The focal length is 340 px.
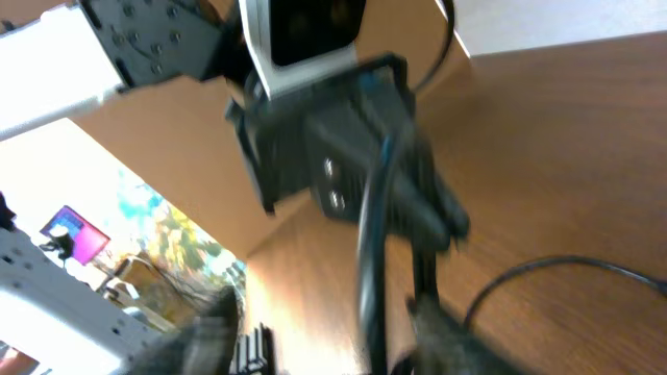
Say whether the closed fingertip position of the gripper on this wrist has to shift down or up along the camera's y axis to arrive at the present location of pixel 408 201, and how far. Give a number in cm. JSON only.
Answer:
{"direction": "up", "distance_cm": 2.9}

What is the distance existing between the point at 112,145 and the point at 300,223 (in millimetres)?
461

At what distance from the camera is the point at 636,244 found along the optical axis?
29.7 centimetres

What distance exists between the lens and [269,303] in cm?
64.9

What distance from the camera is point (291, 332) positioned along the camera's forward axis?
1.763ft

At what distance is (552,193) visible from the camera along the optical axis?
0.398m

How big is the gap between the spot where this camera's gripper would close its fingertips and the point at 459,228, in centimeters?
6.6

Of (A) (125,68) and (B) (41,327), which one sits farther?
(B) (41,327)

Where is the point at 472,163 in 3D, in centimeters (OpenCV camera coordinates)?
(23.2, -3.8, 55.1)

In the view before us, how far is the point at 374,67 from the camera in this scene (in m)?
0.184

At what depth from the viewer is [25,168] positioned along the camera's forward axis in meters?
1.971

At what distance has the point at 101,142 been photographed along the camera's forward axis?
2.434ft

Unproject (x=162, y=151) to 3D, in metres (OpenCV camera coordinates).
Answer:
(-0.389, -0.080, 0.777)

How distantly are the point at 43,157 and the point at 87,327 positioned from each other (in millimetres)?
2269

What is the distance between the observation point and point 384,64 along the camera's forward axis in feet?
0.615

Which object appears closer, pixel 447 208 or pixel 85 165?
pixel 447 208

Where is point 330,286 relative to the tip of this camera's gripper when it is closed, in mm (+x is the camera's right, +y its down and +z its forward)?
(1, 131, 462)

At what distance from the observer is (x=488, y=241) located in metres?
0.411

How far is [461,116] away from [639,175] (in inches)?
14.88

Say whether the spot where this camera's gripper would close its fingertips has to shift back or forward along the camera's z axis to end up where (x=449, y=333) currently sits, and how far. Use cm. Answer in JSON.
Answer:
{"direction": "back", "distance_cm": 2.7}

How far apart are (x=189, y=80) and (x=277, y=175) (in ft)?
2.201

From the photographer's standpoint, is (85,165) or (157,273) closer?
(85,165)

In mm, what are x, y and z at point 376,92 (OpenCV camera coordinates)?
(22, -45, 162)

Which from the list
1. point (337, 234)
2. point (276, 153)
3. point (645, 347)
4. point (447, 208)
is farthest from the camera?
point (337, 234)

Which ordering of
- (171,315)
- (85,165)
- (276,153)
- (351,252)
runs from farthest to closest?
(171,315)
(85,165)
(351,252)
(276,153)

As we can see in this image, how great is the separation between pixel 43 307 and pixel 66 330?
0.027 m

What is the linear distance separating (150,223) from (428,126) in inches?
84.69
